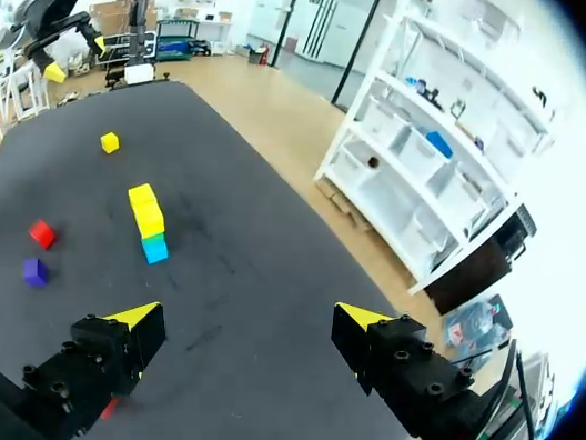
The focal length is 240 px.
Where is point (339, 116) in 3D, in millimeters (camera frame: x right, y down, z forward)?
(669, -1414, 2971)

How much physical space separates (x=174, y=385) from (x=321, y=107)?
330.4 centimetres

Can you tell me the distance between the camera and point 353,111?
1366 millimetres

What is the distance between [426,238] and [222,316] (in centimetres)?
140.7

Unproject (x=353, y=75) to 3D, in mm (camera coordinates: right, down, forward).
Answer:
(931, -2030, 2799)

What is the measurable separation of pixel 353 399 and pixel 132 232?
0.422m

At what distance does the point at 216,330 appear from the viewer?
267 millimetres

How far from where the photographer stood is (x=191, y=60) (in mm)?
2831

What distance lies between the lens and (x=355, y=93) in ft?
9.724

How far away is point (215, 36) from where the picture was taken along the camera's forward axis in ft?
9.855

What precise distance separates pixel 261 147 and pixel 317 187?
0.565 meters

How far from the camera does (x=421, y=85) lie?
119.4 cm

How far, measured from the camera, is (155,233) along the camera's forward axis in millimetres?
254

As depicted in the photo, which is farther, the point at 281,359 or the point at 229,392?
the point at 281,359

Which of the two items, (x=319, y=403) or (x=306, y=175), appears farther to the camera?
(x=306, y=175)

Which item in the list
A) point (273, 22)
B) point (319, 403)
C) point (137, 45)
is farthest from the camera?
point (273, 22)

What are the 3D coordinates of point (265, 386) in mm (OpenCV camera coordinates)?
(-26, 210, 242)

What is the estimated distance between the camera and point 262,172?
494 millimetres

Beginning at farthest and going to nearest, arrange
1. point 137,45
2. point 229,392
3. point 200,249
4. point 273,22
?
point 273,22 > point 137,45 > point 200,249 > point 229,392

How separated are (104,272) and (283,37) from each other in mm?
4161

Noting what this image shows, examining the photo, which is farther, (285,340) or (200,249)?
(200,249)

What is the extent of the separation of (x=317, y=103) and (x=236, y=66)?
58.47 inches

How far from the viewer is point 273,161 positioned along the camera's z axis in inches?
70.13
